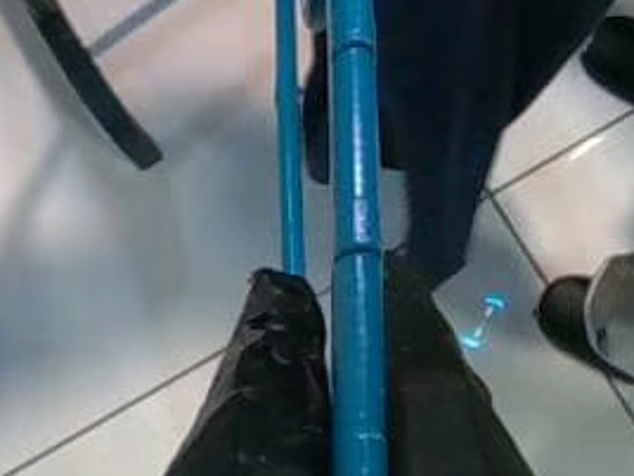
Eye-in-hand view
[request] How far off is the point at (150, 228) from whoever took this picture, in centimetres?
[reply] about 81.0 centimetres
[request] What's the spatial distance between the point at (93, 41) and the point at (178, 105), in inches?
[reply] about 3.9 inches
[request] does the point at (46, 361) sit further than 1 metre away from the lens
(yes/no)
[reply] no
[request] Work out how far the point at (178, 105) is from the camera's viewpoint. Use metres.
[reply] about 0.816 metres
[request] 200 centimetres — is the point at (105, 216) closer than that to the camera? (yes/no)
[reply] yes
